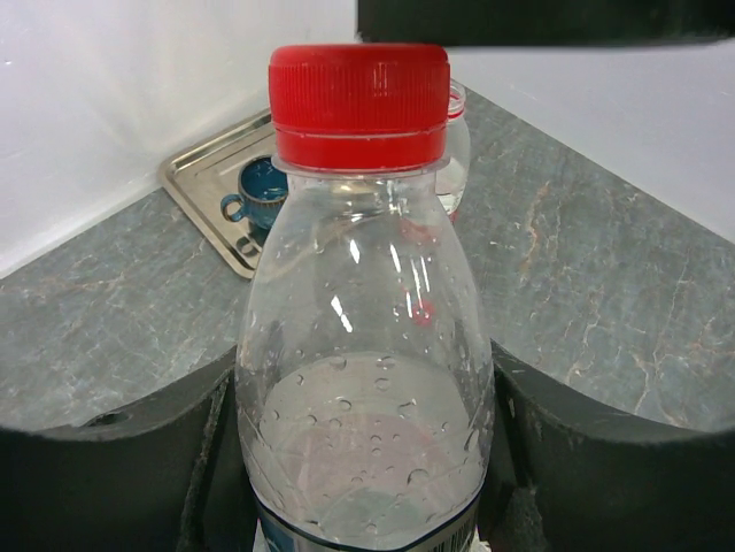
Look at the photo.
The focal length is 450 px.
Q1. If pixel size alone were used to judge real size, would that method underestimate or overestimate the blue cup relative to the red cap located at (x=353, y=106)?
[A] underestimate
[B] overestimate
A1. A

Q2. If a radar at the camera scanned the scene, which of the blue cup or the red cap located at (x=353, y=106) would give the shorter echo delay?
[A] the red cap
[B] the blue cup
A2. A

